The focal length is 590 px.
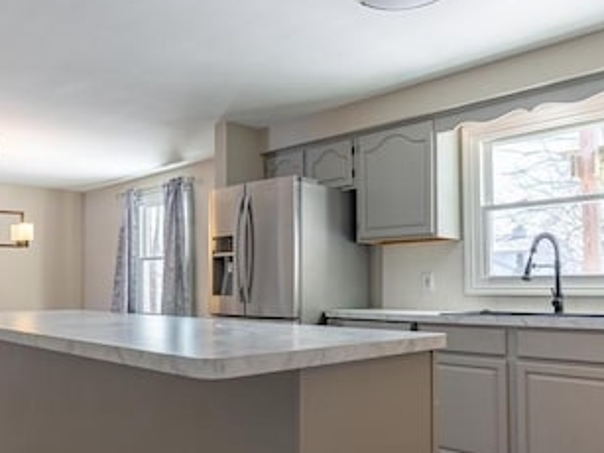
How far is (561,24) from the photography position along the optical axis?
3030 millimetres

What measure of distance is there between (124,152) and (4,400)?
3021 millimetres

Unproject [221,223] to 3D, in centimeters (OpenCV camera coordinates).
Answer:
(-61, -1, 434)

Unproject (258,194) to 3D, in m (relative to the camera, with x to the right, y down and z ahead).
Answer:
(-0.31, -0.21, 4.05)

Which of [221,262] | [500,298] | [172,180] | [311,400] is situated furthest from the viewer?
[172,180]

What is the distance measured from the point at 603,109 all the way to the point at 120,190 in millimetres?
5047

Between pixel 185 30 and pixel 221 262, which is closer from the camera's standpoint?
pixel 185 30

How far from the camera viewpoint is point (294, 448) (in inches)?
54.0

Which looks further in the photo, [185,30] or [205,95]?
[205,95]

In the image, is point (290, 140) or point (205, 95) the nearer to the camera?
point (205, 95)

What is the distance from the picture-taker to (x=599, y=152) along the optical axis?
3438mm

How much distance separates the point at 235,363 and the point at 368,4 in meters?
1.90

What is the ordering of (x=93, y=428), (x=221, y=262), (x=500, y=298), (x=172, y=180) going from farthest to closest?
(x=172, y=180) > (x=221, y=262) > (x=500, y=298) > (x=93, y=428)

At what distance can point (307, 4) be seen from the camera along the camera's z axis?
2.72 metres

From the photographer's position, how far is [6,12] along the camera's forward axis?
8.67 ft

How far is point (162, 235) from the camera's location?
6193 millimetres

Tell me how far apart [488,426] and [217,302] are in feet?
6.73

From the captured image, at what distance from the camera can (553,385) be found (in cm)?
293

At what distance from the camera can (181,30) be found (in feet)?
9.56

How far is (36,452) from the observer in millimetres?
2415

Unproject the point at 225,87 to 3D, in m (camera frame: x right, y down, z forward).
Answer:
(-0.50, -0.86, 3.76)

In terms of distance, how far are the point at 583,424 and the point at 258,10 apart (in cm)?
242

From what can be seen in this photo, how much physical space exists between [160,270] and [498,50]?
4.07 m
